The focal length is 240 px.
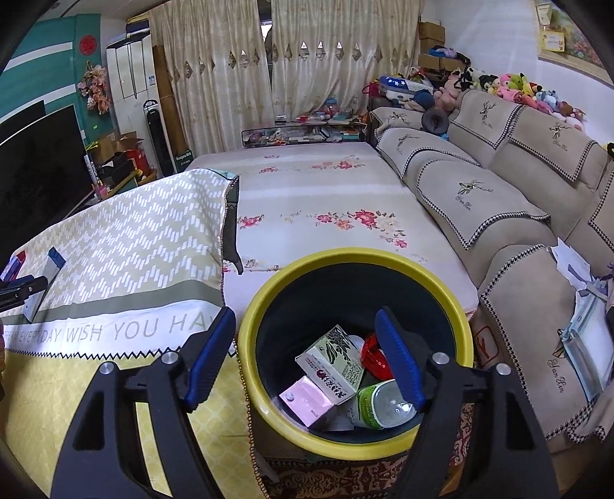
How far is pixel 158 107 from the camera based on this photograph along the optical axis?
63.77 inches

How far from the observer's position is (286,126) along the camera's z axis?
2196 millimetres

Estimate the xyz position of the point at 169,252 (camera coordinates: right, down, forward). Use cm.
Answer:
(-15.1, 0.2, 23.4)

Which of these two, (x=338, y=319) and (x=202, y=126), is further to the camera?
(x=202, y=126)

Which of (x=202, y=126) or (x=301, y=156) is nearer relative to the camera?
(x=301, y=156)

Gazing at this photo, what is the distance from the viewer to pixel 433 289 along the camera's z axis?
0.780 ft

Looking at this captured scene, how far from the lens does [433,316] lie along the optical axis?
237 mm

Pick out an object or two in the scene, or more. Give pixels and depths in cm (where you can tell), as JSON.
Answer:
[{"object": "smooth plastic bin", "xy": [269, 307], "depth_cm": 24.6}, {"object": "clear plastic bottle", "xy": [384, 407]}]

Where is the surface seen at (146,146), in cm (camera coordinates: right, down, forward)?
(-160.3, -105.7, 182.6)

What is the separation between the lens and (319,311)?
1.016ft

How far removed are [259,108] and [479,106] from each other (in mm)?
2217

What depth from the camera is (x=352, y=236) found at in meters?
1.054

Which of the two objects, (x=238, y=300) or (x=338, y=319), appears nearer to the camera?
(x=338, y=319)

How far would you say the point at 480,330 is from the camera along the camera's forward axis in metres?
0.694

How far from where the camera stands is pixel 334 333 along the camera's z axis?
0.298m

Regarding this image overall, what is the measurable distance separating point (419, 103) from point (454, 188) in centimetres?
124.7

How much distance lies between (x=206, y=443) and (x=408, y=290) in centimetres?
26.0

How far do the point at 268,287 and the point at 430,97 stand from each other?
7.198 ft
